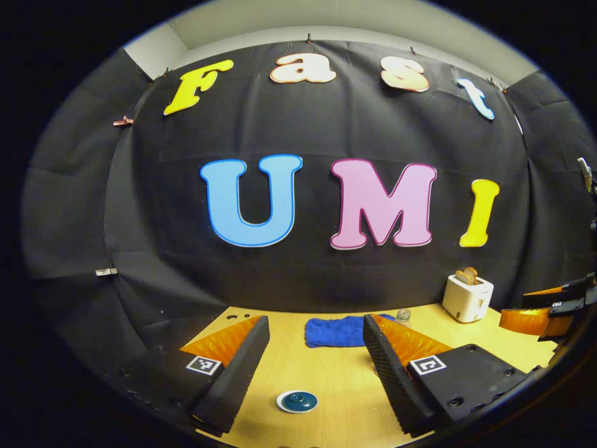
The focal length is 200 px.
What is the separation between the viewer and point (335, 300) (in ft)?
2.166

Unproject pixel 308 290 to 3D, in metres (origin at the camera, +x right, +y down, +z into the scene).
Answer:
(0.034, 0.270, 0.663)

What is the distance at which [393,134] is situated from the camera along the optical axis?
507 millimetres

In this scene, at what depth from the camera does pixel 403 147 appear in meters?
0.511

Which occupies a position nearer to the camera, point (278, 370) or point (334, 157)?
point (278, 370)

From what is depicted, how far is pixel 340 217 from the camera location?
583mm

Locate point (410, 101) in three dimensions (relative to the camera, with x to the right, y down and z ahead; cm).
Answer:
(38.1, -49.1, 47.6)

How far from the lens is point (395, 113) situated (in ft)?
1.622

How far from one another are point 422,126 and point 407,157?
0.530 feet

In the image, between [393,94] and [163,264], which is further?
[163,264]

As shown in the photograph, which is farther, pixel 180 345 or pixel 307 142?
pixel 180 345

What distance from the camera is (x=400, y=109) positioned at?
0.488 m

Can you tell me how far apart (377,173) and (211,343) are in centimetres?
58.8

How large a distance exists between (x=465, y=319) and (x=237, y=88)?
48.76 inches

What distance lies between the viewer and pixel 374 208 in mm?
556

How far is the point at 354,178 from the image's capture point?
1.789ft

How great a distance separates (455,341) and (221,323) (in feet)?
2.736

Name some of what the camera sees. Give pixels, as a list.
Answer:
- teacup (297, 401)
